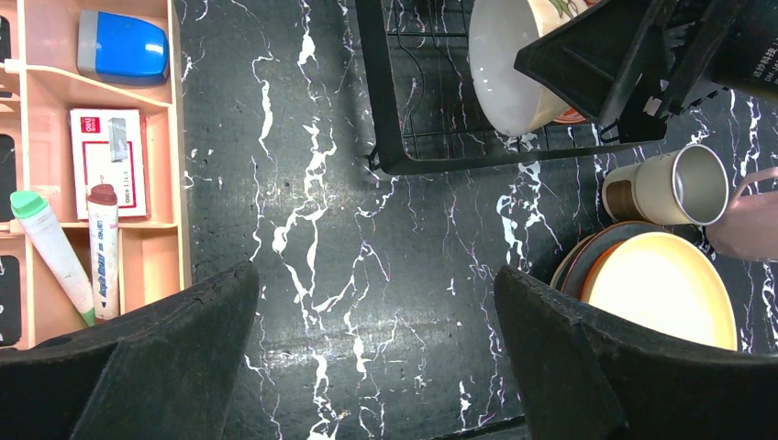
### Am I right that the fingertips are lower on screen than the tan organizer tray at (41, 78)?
Yes

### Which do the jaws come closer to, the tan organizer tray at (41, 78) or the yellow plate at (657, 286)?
The tan organizer tray

